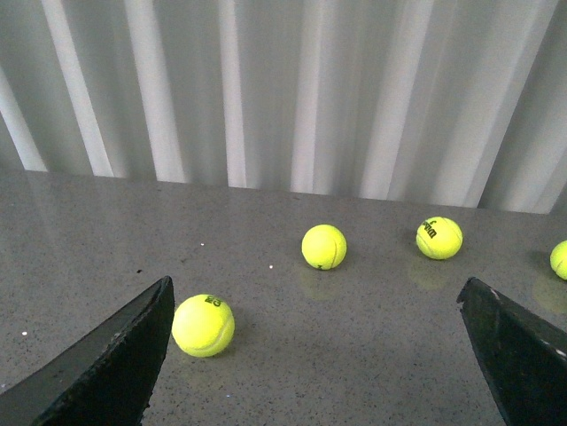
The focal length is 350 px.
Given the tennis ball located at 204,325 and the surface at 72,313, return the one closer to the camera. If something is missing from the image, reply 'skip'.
I'd say the tennis ball located at 204,325.
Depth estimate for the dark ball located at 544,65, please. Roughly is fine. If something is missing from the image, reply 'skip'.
skip
